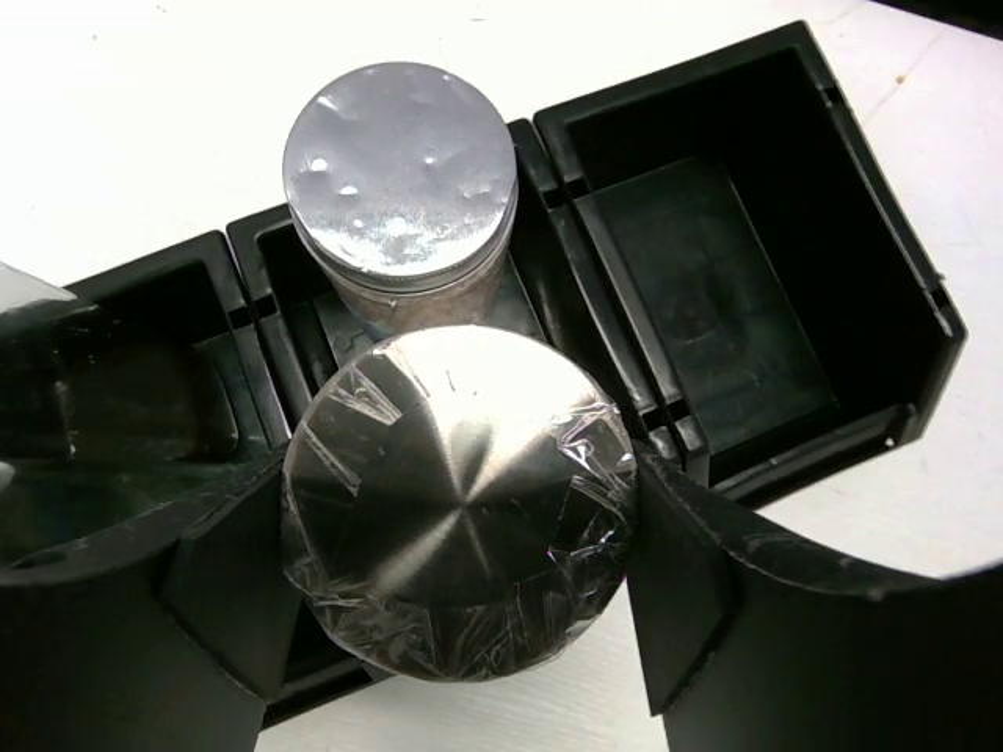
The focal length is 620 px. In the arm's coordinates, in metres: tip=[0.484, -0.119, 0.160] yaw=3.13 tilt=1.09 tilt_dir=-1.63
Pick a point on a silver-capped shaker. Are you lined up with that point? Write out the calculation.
Silver-capped shaker: pixel (458, 530)
Going straight down, the gripper lands at: (467, 451)
Gap right in the picture ≈ -0.003 m
Gap up in the picture ≈ -0.017 m
Picture right, in the arm's axes = (cos(yaw), sin(yaw)) = (cos(3.13), sin(3.13)) = (-1.000, 0.012)
Picture up, in the arm's axes = (-sin(yaw), cos(yaw)) = (-0.012, -1.000)
Move = gap right × picture right + gap up × picture up = -0.003 × (-1.000, 0.012) + (-0.017) × (-0.012, -1.000) = (0.003, 0.017) m
Goal = tip + move = (0.484, -0.119) + (0.003, 0.017) = (0.487, -0.102) m
Length of the move = √(0.003² + 0.017²) = 0.017 m
Lined up (within 0.02 m)? 0.017 < 0.02, so yes
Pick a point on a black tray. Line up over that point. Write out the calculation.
Black tray: pixel (926, 306)
Going straight down, the gripper lands at: (467, 451)
Gap right in the picture ≈ 0.174 m
Gap up in the picture ≈ 0.060 m
Picture right, in the arm's axes = (cos(yaw), sin(yaw)) = (cos(3.13), sin(3.13)) = (-1.000, 0.012)
Picture up, in the arm's axes = (-sin(yaw), cos(yaw)) = (-0.012, -1.000)
Move = gap right × picture right + gap up × picture up = 0.174 × (-1.000, 0.012) + 0.060 × (-0.012, -1.000) = (-0.175, -0.058) m
Goal = tip + move = (0.484, -0.119) + (-0.175, -0.058) = (0.309, -0.177) m
Length of the move = √((-0.175)² + (-0.058)²) = 0.184 m
Lined up already (within 0.02 m)? 0.184 ≥ 0.02, so no
